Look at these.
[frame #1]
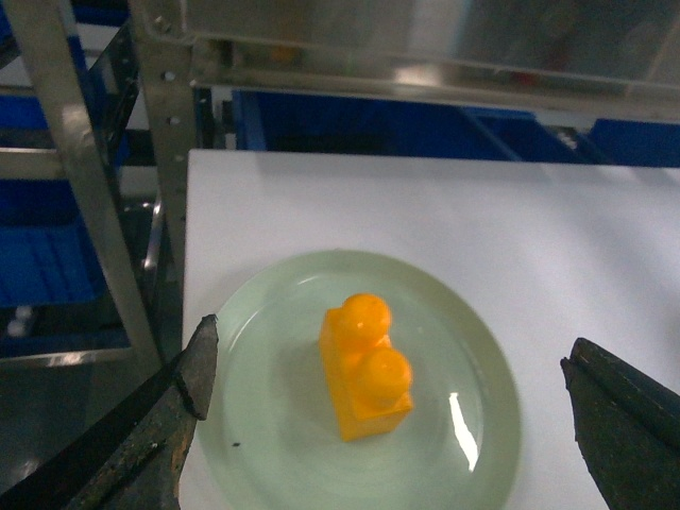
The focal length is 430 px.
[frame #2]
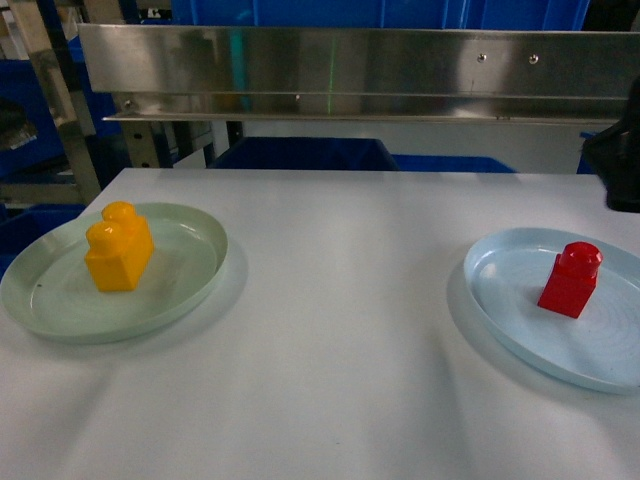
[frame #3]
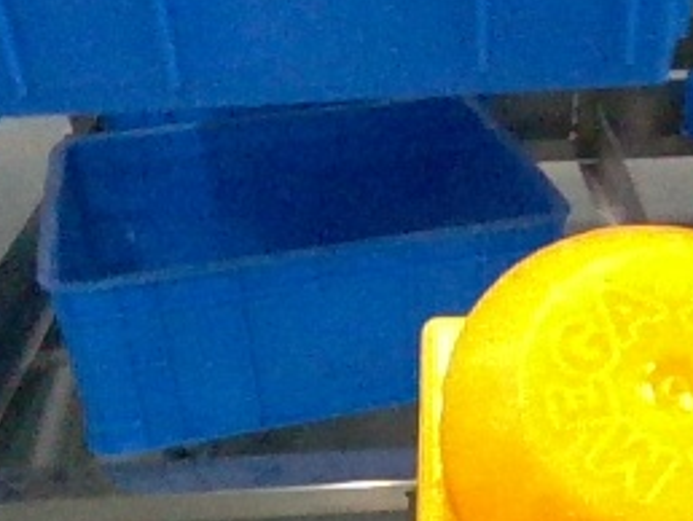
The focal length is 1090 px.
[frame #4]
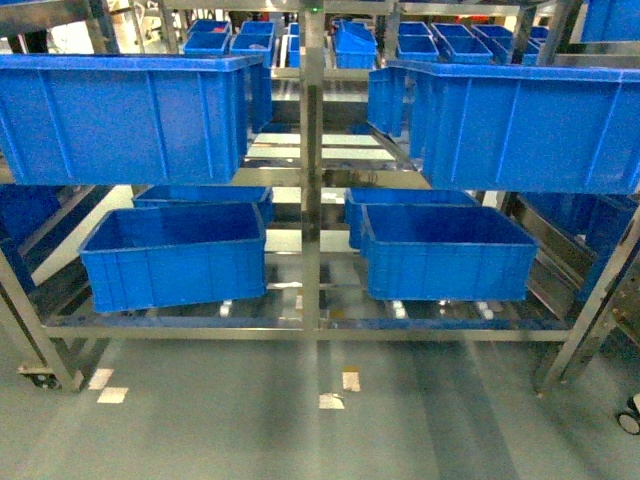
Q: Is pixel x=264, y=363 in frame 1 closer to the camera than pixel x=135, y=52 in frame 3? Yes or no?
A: Yes.
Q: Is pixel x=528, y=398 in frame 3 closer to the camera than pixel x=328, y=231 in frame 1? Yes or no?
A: Yes.
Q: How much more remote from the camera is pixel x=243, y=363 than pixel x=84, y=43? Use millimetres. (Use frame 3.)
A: 415 mm.
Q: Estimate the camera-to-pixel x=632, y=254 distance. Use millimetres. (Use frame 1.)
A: 403 mm.
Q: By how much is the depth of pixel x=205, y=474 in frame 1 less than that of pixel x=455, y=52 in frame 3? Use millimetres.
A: 300 mm.
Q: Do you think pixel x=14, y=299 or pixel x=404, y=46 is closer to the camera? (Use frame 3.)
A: Pixel x=404, y=46.
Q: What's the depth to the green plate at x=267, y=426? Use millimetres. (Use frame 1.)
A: 228 mm.
